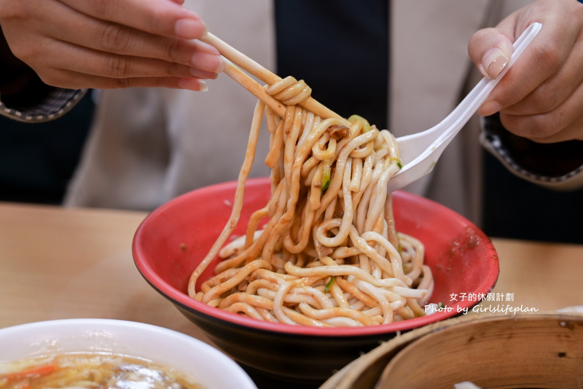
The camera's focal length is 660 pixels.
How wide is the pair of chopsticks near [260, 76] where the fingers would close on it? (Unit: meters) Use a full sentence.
A gripper closing on the pair of chopsticks near [260, 76] needs an opening of about 0.013 m.
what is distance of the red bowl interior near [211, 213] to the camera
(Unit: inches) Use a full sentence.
Relative to the camera, the red bowl interior near [211, 213] sits at a depth of 15.1 in.
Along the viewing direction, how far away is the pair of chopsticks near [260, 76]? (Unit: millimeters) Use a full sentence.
The camera sees the pair of chopsticks near [260, 76] at a depth of 319 mm.
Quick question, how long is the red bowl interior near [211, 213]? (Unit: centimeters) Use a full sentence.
The longest side of the red bowl interior near [211, 213] is approximately 19.5 cm.
